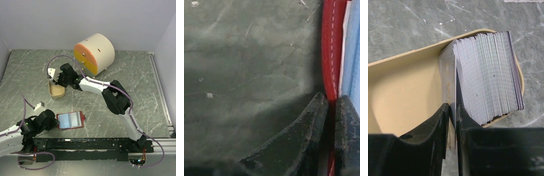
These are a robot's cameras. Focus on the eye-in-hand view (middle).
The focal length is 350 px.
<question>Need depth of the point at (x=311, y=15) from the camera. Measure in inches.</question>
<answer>It's 5.7 inches away.</answer>
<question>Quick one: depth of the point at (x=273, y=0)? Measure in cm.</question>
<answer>It's roughly 13.6 centimetres from the lens.</answer>
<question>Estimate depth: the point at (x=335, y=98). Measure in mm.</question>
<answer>Approximately 145 millimetres.</answer>
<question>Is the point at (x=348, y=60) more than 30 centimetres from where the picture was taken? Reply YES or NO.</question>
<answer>NO</answer>
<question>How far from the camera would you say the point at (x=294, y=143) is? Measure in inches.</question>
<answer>Its depth is about 3.8 inches.</answer>
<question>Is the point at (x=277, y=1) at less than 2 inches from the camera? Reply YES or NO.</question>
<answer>NO</answer>
